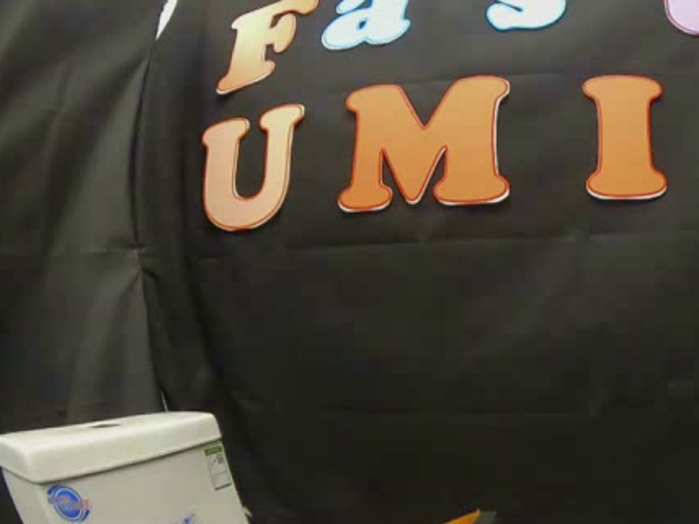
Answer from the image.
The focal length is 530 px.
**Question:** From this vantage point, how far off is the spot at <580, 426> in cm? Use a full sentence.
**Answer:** Measured from the camera, the spot at <580, 426> is 100 centimeters away.

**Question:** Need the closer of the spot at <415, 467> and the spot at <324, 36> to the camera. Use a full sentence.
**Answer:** Between the spot at <415, 467> and the spot at <324, 36>, the one that comes first in depth is the spot at <415, 467>.

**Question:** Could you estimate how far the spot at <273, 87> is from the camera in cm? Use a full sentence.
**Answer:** In camera coordinates, the spot at <273, 87> has a depth of 146 centimeters.

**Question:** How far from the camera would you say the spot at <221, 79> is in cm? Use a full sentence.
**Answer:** Along the camera's viewing axis, the spot at <221, 79> is 156 centimeters out.

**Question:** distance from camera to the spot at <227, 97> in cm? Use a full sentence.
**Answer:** Measured from the camera, the spot at <227, 97> is 153 centimeters away.

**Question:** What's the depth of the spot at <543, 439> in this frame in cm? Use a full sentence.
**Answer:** From the viewpoint of this photo, the spot at <543, 439> is 104 centimeters away.

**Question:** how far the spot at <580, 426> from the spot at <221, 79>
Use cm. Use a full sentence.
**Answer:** From the spot at <580, 426> to the spot at <221, 79> it is 149 centimeters.

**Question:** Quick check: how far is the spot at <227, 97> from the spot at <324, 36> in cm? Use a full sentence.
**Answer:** Taking depth into account, the spot at <227, 97> and the spot at <324, 36> are 34 centimeters apart.

